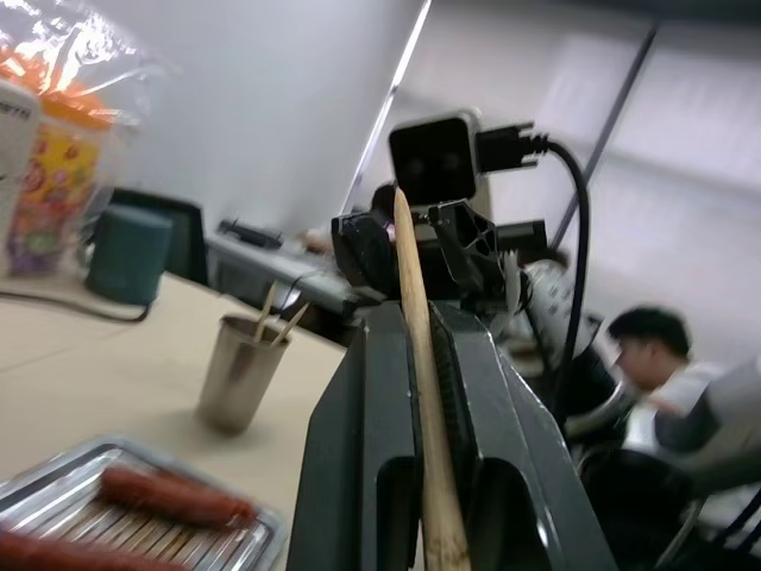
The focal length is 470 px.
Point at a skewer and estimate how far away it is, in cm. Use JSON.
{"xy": [414, 309], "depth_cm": 9.5}
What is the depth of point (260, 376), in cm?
40.4
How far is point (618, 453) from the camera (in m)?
0.340
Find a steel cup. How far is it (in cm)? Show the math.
Position in the image: (237, 371)
Edge pixels: (214, 427), (258, 325)
Span in the image = √((258 − 214)² + (427 − 325)²) = 111 px
True span ≈ 9.3 cm
Depth = focal length × true span ÷ span in the image = 470 × 9.3 ÷ 111 = 39.4 cm
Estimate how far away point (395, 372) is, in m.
0.068
